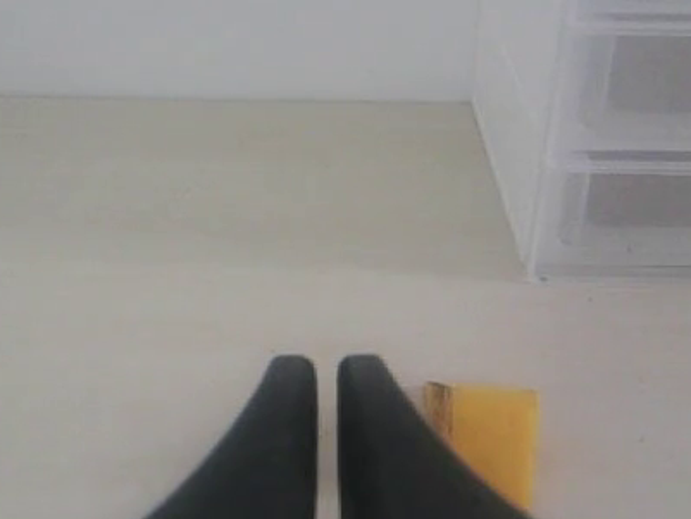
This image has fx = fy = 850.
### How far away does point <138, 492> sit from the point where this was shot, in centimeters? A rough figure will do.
roughly 35 centimeters

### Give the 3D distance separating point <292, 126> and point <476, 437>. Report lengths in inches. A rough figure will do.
roughly 14 inches

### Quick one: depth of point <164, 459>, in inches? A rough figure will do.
roughly 15 inches

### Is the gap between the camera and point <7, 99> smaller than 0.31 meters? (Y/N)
N

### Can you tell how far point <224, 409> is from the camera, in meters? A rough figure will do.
roughly 0.39 meters

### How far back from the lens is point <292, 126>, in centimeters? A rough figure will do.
roughly 64 centimeters

